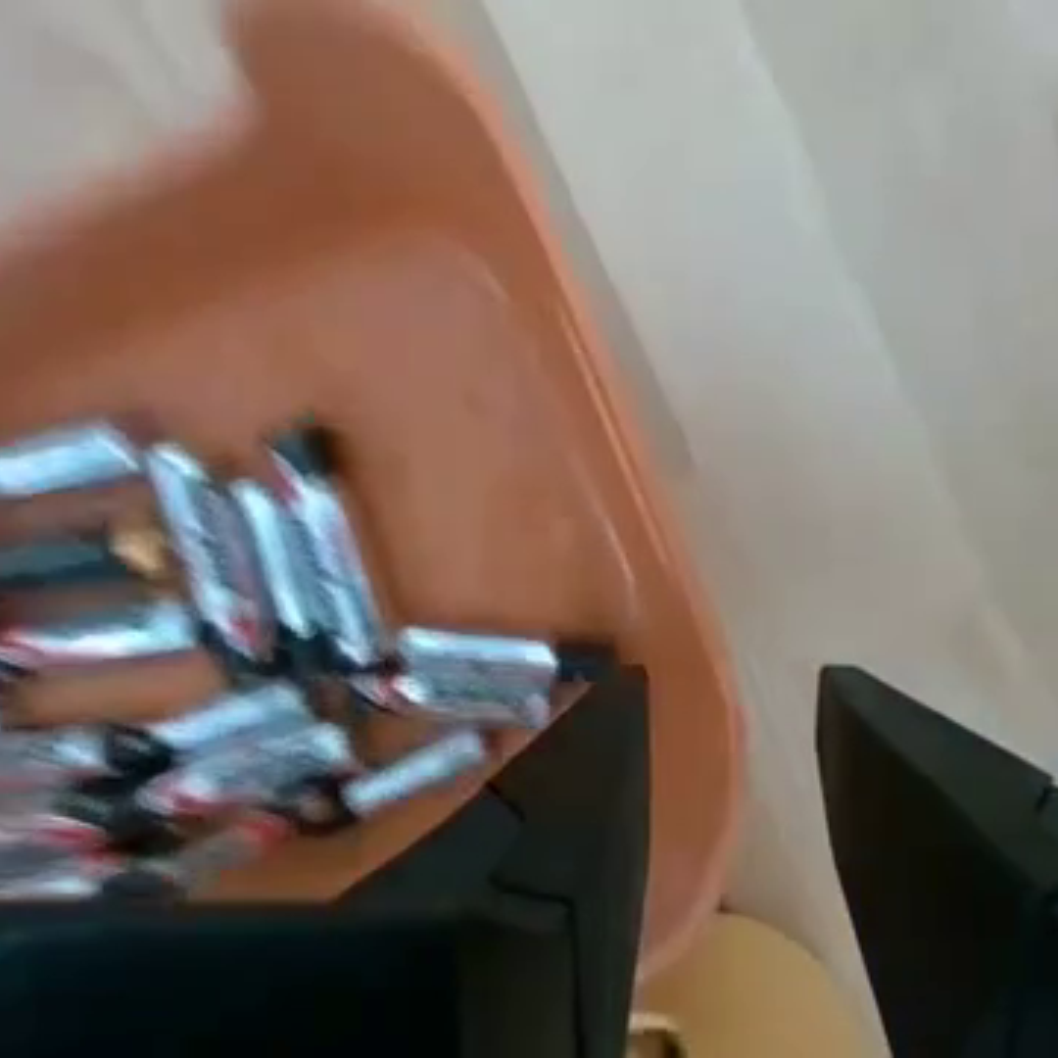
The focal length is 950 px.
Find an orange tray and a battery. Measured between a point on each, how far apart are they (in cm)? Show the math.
Orange tray: pixel (312, 268), depth ≈ 19.6 cm
Battery: pixel (307, 459), depth ≈ 19.6 cm
Difference in the image plane ≈ 4.0 cm
Depth difference = 19.6 - 19.6 = 0.0 cm
Straight-line distance = √(difference in the image plane² + depth difference²) = √(4.0² + 0.0²) = 4.0 cm
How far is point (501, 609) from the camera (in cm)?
20.1
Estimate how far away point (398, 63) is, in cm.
18.5
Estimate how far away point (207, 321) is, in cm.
19.8
